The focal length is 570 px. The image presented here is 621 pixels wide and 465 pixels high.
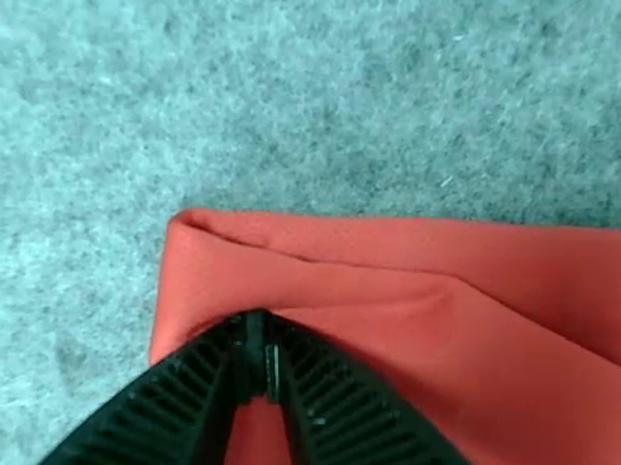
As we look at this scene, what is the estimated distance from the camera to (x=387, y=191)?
12.0cm

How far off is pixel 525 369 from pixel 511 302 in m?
0.015

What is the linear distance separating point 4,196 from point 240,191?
0.046 metres

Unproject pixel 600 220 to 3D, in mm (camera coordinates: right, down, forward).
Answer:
(64, -3, 132)

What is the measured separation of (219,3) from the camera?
105 millimetres

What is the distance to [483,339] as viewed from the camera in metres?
0.123

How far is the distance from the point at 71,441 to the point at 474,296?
0.081 meters

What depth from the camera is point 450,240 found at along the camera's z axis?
4.73 inches

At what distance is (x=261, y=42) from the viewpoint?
0.355 ft

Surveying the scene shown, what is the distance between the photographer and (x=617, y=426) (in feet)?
0.424

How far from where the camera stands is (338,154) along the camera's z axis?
0.383 feet

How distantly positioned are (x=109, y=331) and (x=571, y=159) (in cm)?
10.5

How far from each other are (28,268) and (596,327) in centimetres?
12.0

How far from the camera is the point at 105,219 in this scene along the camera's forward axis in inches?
4.49

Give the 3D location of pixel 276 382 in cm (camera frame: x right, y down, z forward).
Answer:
(-0.7, 3.0, 11.5)

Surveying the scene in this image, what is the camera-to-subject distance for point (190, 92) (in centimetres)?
10.9

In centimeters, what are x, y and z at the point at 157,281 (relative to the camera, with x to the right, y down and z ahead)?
(-3.2, 1.0, 11.9)
